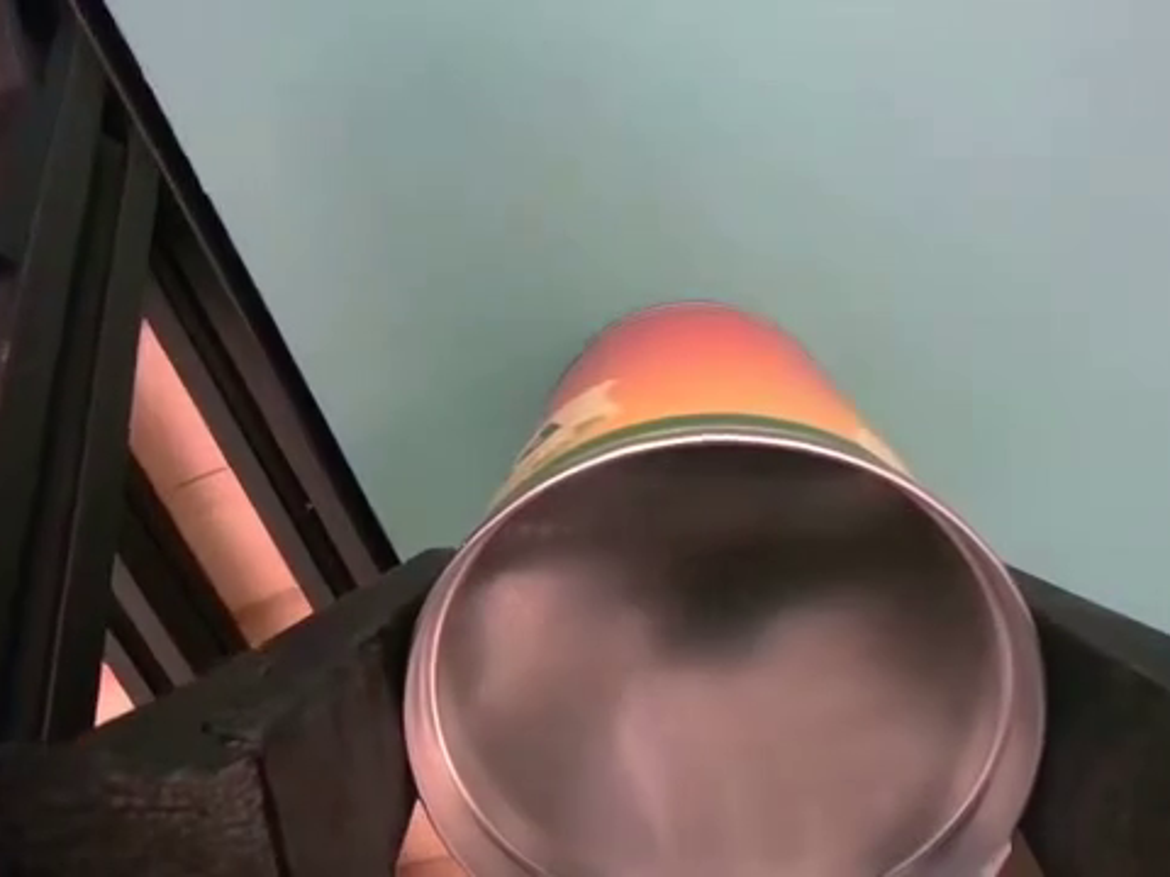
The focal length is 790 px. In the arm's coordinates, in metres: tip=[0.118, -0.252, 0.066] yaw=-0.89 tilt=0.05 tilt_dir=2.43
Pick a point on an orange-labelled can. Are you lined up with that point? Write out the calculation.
Orange-labelled can: pixel (722, 637)
Where the gripper would land: (701, 584)
Error right in the image ≈ 0.001 m
Error up in the image ≈ 0.003 m
Image right, in the arm's axes = (cos(yaw), sin(yaw)) = (cos(-0.89), sin(-0.89)) = (0.629, -0.777)
Image up, in the arm's axes = (-sin(yaw), cos(yaw)) = (0.777, 0.629)
Move = error right · image right + error up · image up = 0.001 · (0.629, -0.777) + 0.003 · (0.777, 0.629) = (0.003, 0.001) m
Goal = tip + move = (0.118, -0.252) + (0.003, 0.001) = (0.121, -0.251) m
Distance to move = √(0.003² + 0.001²) = 0.003 m
Lined up (within 0.02 m)? 0.003 < 0.02, so yes
